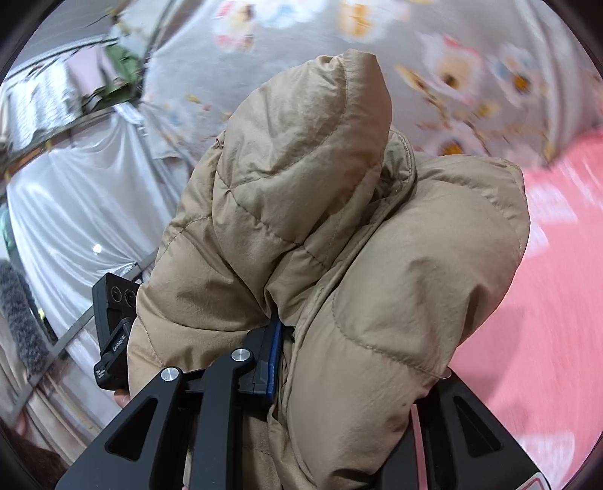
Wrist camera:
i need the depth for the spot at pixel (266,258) 8.9 cm.
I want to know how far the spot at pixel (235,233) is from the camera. 9.2 cm.
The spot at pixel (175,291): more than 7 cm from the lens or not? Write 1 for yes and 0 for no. 1
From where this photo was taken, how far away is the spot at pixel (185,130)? 69.4 cm.
